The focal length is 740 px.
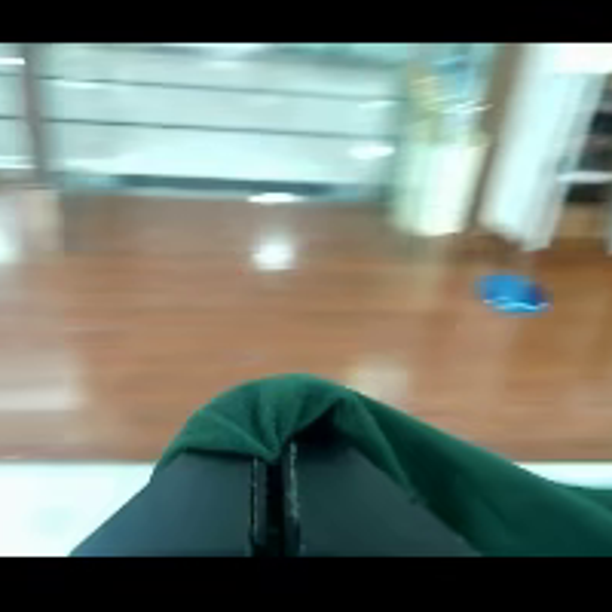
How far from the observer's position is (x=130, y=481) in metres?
0.880

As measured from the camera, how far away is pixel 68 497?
2.785 feet

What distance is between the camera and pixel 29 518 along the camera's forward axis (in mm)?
815

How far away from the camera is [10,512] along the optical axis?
820mm

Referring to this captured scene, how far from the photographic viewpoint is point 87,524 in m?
0.820

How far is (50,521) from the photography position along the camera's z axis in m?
0.817

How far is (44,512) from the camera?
0.825 m

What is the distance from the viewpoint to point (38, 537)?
798 millimetres

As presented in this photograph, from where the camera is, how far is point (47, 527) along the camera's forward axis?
0.809 metres
